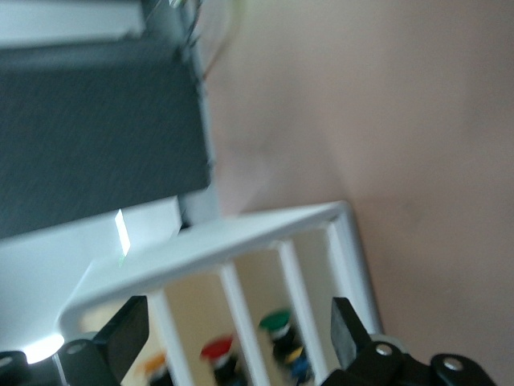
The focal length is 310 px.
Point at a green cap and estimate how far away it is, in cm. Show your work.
Position in the image: (275, 321)
Edge pixels: (262, 327), (290, 313)
Span in pixels = √((290 - 262)² + (327 - 313)²) = 31 px
Actual span ≈ 3.5 cm
Depth = focal length × actual span / span in pixels = 310 × 3.5 / 31 = 35.0 cm
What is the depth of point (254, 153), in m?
0.529
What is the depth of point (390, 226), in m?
0.310
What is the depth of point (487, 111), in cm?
21.1
